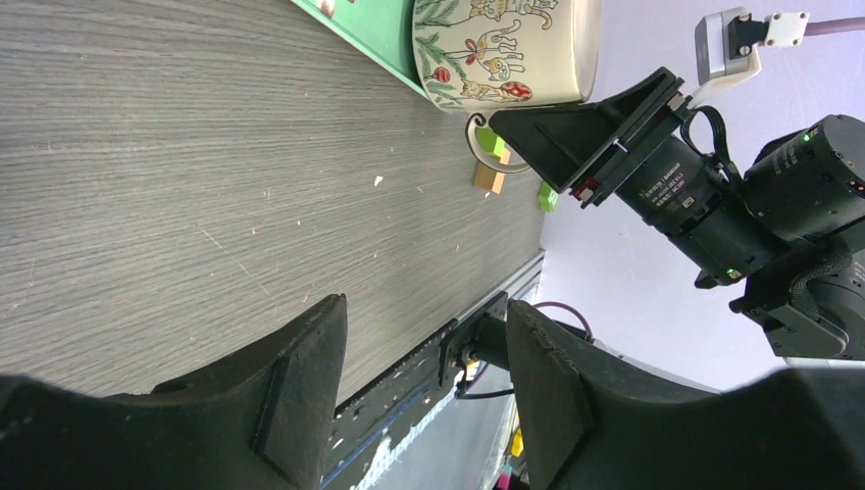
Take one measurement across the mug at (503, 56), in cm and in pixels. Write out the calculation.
True size ~ 12.9 cm
Opposite edges: (414, 56), (597, 56)
Size in the image = 597 - 414 = 183 px
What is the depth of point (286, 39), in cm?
23.6
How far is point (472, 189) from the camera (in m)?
0.499
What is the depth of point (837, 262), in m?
0.268
